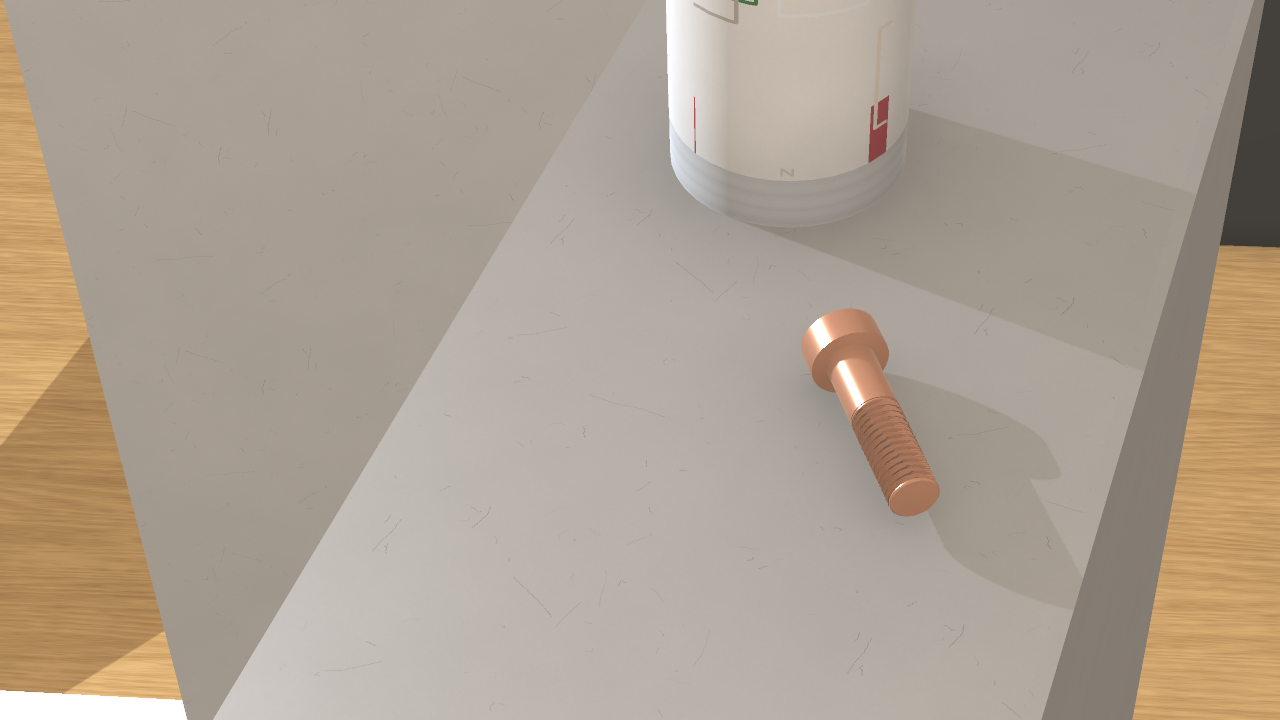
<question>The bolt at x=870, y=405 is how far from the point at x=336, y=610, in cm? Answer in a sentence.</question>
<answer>The straight-line distance between the point at x=336, y=610 and the bolt at x=870, y=405 is 12.5 centimetres.</answer>
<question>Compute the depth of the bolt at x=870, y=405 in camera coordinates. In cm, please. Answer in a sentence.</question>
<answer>Looking through the camera, the bolt at x=870, y=405 is about 53.2 centimetres away.</answer>
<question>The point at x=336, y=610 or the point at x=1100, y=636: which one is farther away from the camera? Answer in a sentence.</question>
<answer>Of the point at x=336, y=610 and the point at x=1100, y=636, the one with the larger depth is the point at x=1100, y=636.</answer>
